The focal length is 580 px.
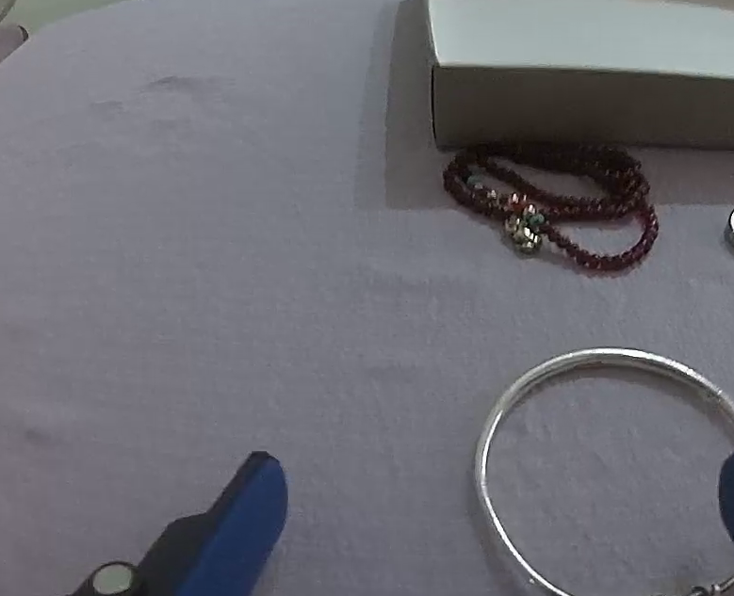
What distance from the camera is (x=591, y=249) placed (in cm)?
16.7

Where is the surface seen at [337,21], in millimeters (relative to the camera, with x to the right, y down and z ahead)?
(-24, -160, 312)

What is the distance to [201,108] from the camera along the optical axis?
25.9 cm

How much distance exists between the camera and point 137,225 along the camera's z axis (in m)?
0.205

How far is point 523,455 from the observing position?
0.416 feet

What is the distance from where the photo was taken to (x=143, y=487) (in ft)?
0.443

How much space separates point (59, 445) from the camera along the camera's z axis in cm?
14.6

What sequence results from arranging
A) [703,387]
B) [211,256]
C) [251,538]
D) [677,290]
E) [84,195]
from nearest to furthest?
1. [251,538]
2. [703,387]
3. [677,290]
4. [211,256]
5. [84,195]

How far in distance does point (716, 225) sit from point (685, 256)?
22 mm

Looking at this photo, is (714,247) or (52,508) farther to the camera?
(714,247)

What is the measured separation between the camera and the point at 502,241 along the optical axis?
0.174m

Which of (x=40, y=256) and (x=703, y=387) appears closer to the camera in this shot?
(x=703, y=387)

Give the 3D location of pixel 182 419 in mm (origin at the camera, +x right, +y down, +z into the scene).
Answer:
(-50, 31, 147)

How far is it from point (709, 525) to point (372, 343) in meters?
0.097

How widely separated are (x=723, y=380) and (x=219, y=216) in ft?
0.557

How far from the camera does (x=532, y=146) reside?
7.84 inches

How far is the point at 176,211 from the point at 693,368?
18.0 centimetres

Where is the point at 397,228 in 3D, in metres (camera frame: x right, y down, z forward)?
(0.009, -0.022, 0.184)

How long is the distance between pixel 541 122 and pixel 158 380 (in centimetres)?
15.2

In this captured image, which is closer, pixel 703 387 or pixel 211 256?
pixel 703 387

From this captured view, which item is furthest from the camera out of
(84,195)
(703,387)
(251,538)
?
(84,195)

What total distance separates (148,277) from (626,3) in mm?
315

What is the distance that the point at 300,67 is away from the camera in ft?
0.898
